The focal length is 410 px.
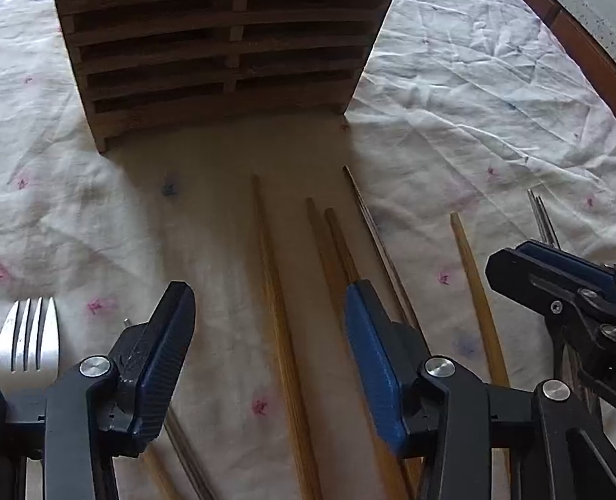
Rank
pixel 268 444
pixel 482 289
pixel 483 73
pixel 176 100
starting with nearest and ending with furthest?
1. pixel 268 444
2. pixel 176 100
3. pixel 482 289
4. pixel 483 73

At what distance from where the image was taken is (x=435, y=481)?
0.058m

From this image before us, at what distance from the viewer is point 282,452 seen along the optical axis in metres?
0.145

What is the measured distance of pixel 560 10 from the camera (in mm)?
394

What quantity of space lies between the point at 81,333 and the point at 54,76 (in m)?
0.156

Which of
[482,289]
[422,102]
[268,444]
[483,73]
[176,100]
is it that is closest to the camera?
[268,444]

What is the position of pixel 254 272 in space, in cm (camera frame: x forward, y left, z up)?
(17.3, 2.3, -1.0)

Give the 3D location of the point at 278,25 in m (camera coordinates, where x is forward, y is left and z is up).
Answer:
(0.157, 0.011, 0.097)

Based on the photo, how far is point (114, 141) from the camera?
18.3 cm

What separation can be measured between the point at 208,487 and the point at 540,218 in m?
0.232

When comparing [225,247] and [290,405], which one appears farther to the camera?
[225,247]

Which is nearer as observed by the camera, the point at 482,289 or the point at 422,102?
the point at 482,289

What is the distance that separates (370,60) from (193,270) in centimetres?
18.8

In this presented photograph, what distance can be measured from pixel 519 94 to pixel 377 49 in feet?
0.417

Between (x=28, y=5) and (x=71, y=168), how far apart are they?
174 mm

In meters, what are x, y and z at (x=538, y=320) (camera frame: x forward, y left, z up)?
(0.197, -0.126, -0.043)

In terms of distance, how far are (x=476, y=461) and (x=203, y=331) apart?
0.395ft

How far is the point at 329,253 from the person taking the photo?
0.609 feet

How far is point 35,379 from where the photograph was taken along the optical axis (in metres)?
0.122

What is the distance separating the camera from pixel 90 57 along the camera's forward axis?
132 mm

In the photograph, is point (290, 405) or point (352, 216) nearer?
point (290, 405)

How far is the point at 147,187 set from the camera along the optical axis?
0.178m

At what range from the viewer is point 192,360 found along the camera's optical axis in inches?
5.97
